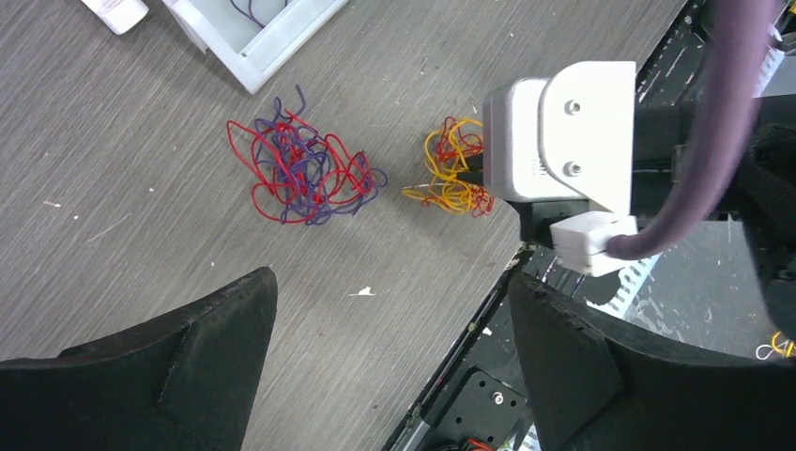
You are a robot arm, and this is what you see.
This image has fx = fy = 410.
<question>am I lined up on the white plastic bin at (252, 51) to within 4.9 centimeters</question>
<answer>No</answer>
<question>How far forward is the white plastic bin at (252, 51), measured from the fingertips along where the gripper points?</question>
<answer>Approximately 19 centimeters</answer>
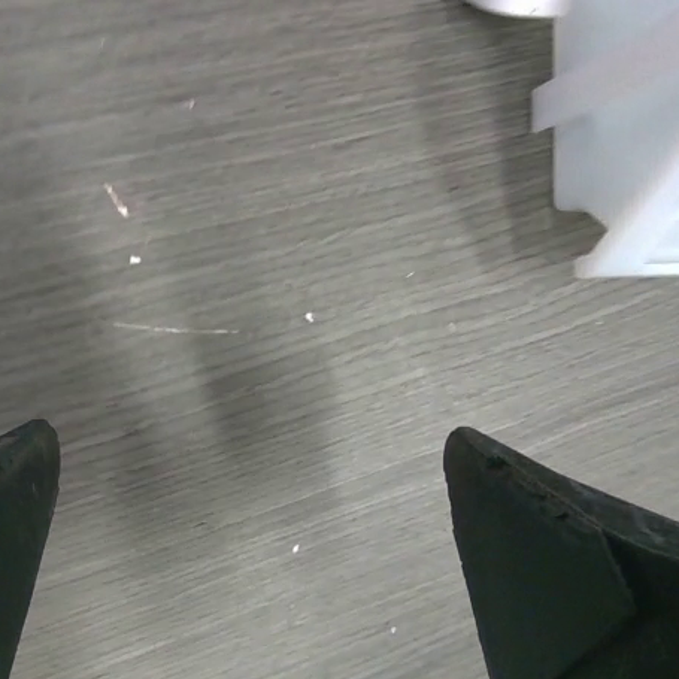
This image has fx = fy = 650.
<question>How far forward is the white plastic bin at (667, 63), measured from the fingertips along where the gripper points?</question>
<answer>Approximately 8 centimeters</answer>
